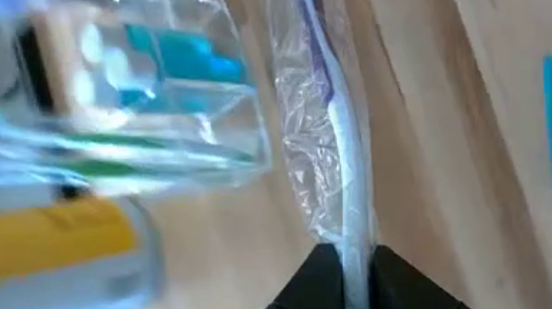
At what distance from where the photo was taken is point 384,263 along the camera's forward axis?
0.091 metres

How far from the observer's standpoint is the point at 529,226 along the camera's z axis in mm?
223

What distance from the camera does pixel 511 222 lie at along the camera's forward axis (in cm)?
22.8

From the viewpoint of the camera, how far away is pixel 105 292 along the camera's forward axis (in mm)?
366

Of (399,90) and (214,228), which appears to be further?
(214,228)

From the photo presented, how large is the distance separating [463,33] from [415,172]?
0.256 feet

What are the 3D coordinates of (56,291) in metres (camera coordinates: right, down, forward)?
(-0.157, 0.099, 0.335)

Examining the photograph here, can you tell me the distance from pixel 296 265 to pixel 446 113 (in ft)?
0.470

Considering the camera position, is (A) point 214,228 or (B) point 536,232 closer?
(B) point 536,232

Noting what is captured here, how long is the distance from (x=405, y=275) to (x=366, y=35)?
217mm

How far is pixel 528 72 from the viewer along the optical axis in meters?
0.223

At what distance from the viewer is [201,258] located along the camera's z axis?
14.90 inches

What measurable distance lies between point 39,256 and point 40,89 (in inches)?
8.98

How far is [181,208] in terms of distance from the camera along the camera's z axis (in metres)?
0.392

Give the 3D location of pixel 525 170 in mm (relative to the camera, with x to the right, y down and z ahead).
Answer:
(125, 8, 224)

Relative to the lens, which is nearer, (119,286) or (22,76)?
(119,286)

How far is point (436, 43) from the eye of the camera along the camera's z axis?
25.2 centimetres

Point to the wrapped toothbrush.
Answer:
[324, 148]
